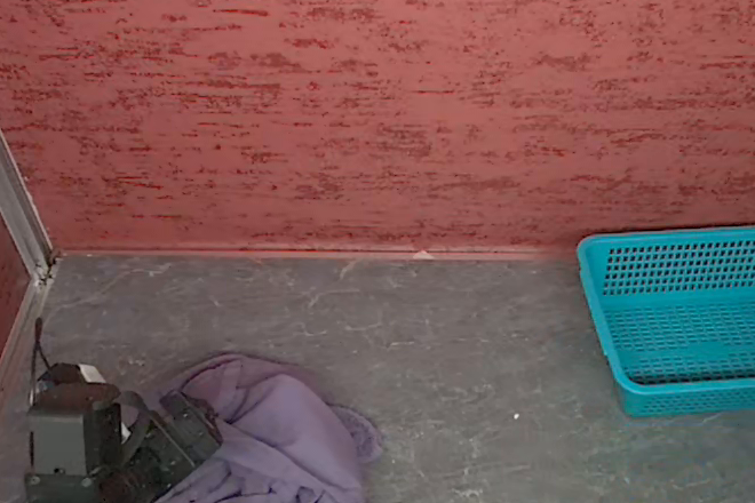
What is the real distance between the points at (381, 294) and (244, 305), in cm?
19.8
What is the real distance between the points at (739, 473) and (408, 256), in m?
0.554
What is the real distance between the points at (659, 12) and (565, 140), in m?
0.201
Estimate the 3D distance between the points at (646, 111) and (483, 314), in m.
0.345
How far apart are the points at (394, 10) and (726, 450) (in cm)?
67.2
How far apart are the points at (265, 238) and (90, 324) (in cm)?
28.3
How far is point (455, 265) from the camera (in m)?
1.236
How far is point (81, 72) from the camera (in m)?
1.032
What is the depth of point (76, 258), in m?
1.247
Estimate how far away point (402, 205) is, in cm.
119.4
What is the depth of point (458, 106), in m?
1.061
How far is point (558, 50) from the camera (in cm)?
100.0
